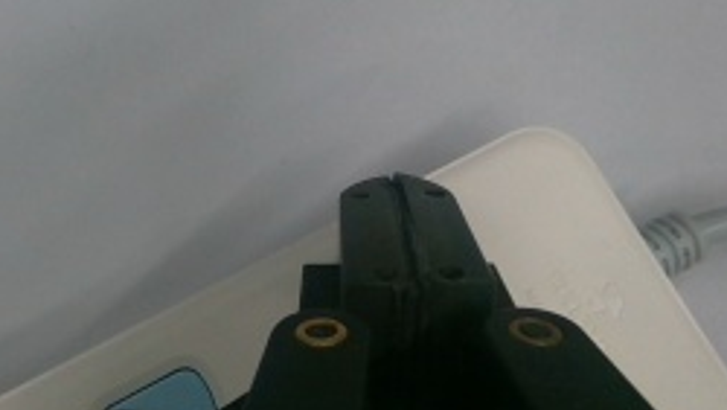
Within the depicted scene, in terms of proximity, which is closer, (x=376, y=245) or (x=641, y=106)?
(x=376, y=245)

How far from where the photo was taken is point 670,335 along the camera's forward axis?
120 mm

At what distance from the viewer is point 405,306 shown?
0.079 m

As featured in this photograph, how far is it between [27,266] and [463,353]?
0.333ft

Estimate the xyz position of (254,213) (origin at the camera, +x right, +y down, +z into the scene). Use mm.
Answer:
(-25, 2, 144)

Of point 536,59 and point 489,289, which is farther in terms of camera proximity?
point 536,59

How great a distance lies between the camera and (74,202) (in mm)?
138

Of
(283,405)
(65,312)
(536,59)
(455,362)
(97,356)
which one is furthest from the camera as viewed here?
(536,59)

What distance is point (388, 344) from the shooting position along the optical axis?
0.080 meters

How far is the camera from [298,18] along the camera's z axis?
0.510ft

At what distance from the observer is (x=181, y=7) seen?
152 millimetres

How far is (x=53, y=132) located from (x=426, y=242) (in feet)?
0.325

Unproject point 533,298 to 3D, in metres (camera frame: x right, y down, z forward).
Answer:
(0.031, 0.017, 0.117)

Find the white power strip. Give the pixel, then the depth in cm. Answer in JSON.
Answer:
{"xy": [574, 263], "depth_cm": 12.0}

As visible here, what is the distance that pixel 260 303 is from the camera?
0.109 m

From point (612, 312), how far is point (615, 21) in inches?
3.40

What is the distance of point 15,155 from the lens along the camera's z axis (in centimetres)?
13.9
